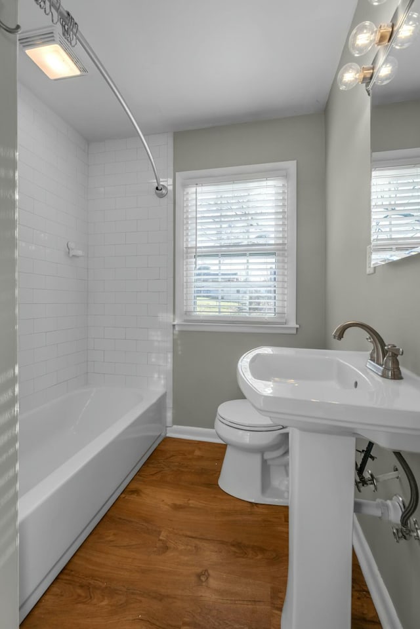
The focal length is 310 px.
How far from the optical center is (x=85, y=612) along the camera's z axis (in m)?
1.13

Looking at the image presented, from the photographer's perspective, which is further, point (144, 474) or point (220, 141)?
point (220, 141)

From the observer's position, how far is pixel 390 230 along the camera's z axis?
109 centimetres

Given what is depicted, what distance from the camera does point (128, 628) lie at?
108 cm

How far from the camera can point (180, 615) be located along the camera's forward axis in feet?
3.69

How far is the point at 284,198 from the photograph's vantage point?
7.84 feet

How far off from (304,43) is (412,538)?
2300mm

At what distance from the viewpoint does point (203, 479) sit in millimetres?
1967

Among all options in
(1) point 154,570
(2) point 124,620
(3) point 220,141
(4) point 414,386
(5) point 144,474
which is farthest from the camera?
(3) point 220,141

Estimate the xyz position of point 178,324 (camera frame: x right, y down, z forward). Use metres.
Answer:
(-0.26, 0.08, 2.55)

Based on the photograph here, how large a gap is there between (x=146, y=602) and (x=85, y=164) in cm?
295

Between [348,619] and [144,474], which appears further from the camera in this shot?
[144,474]

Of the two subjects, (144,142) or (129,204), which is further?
(129,204)

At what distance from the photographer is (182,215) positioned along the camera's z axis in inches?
99.7

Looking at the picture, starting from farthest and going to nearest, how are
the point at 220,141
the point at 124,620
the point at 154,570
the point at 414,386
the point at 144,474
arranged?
the point at 220,141 > the point at 144,474 > the point at 154,570 > the point at 124,620 > the point at 414,386

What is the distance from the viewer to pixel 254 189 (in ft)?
7.98

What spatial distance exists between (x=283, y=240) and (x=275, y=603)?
2.08 m

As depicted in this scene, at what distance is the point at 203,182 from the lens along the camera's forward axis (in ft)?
8.21

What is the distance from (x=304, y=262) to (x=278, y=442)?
130 cm

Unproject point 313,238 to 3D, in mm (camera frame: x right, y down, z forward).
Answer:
(767, -567, 2328)

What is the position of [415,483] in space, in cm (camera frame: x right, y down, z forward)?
(54, 44, 82)

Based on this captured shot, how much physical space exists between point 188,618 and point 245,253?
6.85ft

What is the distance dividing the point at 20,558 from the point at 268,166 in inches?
102
